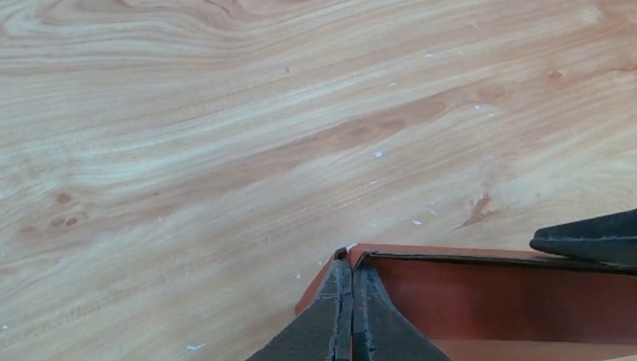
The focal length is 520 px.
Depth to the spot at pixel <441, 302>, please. 0.155 metres
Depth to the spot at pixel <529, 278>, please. 0.162 metres
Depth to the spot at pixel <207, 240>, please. 0.231 metres
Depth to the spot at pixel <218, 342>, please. 0.213 metres
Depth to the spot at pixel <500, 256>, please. 0.162 metres
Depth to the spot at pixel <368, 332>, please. 0.092 metres
